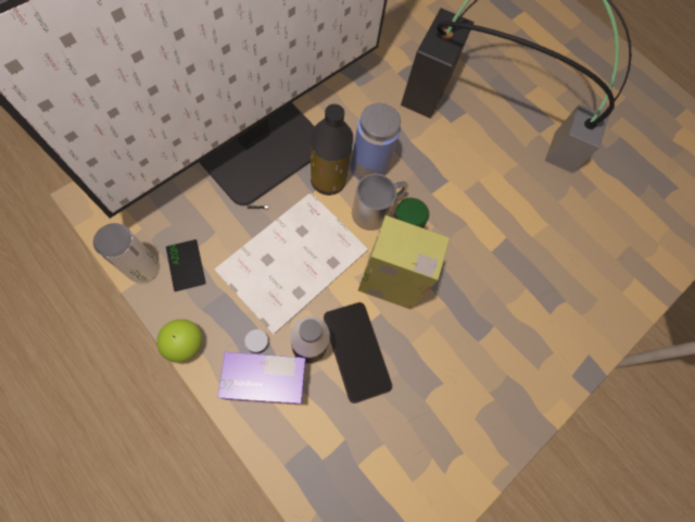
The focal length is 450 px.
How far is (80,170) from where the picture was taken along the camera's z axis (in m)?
0.587

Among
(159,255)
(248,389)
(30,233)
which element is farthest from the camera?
(30,233)

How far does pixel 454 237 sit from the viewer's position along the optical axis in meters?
0.833

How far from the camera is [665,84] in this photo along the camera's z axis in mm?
1009

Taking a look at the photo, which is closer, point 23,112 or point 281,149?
point 23,112

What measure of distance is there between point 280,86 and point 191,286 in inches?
14.48

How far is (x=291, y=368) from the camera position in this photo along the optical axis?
65.3 cm

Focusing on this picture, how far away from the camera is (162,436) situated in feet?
4.024

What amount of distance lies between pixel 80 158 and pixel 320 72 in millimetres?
423

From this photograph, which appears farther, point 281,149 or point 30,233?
point 30,233

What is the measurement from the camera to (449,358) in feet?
2.480

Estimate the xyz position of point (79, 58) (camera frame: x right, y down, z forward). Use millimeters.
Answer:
(-281, -213, 470)

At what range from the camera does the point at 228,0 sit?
545 mm

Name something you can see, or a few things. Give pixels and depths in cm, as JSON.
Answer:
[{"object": "bottle", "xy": [310, 339], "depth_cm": 60.0}, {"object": "monitor", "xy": [175, 86], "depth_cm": 59.0}, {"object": "card", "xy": [186, 265], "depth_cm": 76.8}, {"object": "mug", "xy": [375, 196], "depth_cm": 83.2}]

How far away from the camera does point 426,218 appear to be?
2.266ft

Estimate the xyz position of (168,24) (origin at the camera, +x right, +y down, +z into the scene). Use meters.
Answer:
(-0.205, -0.271, 0.513)

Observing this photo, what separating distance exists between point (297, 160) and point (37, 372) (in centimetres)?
100.7

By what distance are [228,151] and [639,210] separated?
0.811 meters
